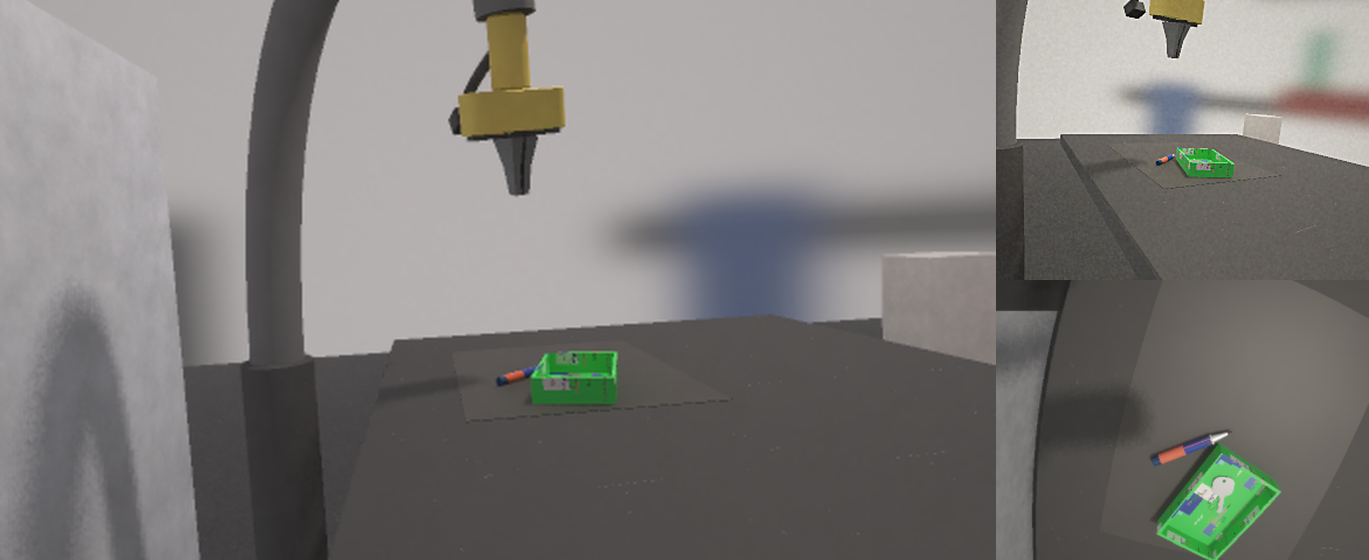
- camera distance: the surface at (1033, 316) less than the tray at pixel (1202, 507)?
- nope
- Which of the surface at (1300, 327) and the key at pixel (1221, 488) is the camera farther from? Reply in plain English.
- Seen from the camera, of the surface at (1300, 327) and the key at pixel (1221, 488) the further one is the key at pixel (1221, 488).
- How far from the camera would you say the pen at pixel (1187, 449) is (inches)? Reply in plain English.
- The pen at pixel (1187, 449) appears at a camera distance of 12.5 inches.
